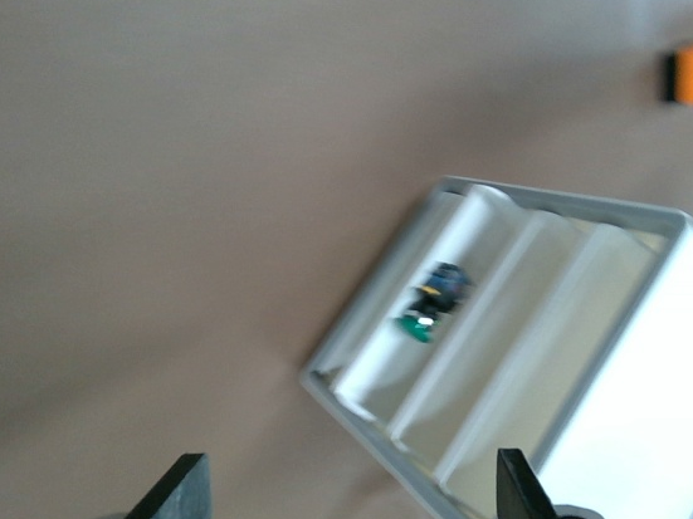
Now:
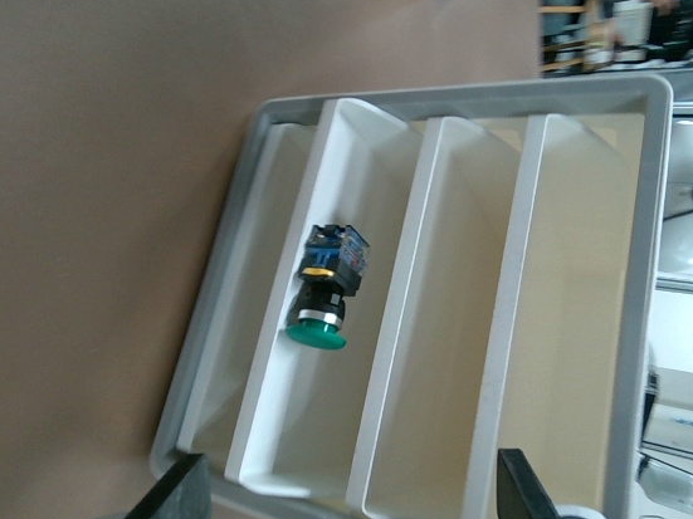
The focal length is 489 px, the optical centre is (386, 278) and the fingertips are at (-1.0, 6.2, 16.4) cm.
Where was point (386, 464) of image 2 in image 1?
[420, 420]
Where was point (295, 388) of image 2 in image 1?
[393, 359]
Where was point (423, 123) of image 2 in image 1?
[533, 212]
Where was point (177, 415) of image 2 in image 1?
[323, 351]
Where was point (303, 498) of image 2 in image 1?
[369, 420]
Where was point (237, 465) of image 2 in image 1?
[336, 385]
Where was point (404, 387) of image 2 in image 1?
[447, 376]
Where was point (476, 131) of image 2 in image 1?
[564, 224]
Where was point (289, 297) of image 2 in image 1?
[404, 300]
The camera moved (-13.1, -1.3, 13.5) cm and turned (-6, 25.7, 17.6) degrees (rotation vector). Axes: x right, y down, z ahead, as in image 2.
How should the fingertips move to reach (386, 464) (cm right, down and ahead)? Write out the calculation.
Match in image 1: (420, 420)
Lens distortion: small
Corrected for the turn = (420, 420) rotated by (6, -25.7, -17.6) degrees = (233, 389)
Shift in x = 233 - 386 = -153 px
Pixels from centre = 233 - 386 = -153 px
Depth = (focal length * move right - pixels from centre * move ahead) / shift = (489 * (-13.1) - (-153) * 13.5) / (-153) = (-6405.9 - (-2065.5)) / (-153) = -4340.4 / (-153) = 28.4 cm
Right of the camera = (x - centre x) * depth / focal length = (386 - 386) * 28.4 / 489 = 0.0 cm
Down from the camera = (y - centre y) * depth / focal length = (464 - 278) * 28.4 / 489 = 10.8 cm
From the fingertips = (right, down, depth) - fingertips = (0.0, 10.8, 28.4) - (-1.0, 6.2, 16.4) = (1.0, 4.6, 12.0) cm
Between the fingers? no
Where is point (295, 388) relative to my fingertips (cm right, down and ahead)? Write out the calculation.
Match in image 1: (393, 359)
Lens distortion: small
Corrected for the turn = (393, 359) rotated by (6, -25.7, -17.6) degrees = (184, 341)
Shift in x = 184 - 295 = -111 px
Pixels from centre = 184 - 386 = -202 px
Depth = (focal length * move right - pixels from centre * move ahead) / shift = (489 * (-13.1) - (-202) * 13.5) / (-111) = (-6405.9 - (-2727)) / (-111) = -3678.9 / (-111) = 33.1 cm
Right of the camera = (x - centre x) * depth / focal length = (295 - 386) * 33.1 / 489 = -6.2 cm
Down from the camera = (y - centre y) * depth / focal length = (388 - 278) * 33.1 / 489 = 7.4 cm
From the fingertips = (right, down, depth) - fingertips = (-6.2, 7.4, 33.1) - (-1.0, 6.2, 16.4) = (-5.2, 1.2, 16.7) cm
Between the fingers? no
